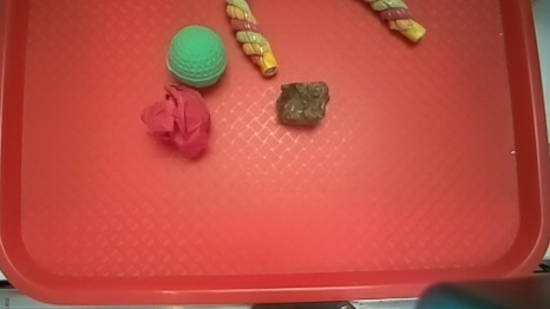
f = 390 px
**Question:** Report the depth value at the green ball. Answer in inches. No need to be exact.
**Answer:** The depth is 10 inches.

**Question:** Report the depth value at the red tray. Answer in inches. No need to be exact.
**Answer:** The depth is 11 inches.

**Question:** Report the depth value at the brown lumpy rock. Answer in inches. No need to be exact.
**Answer:** The depth is 10 inches.

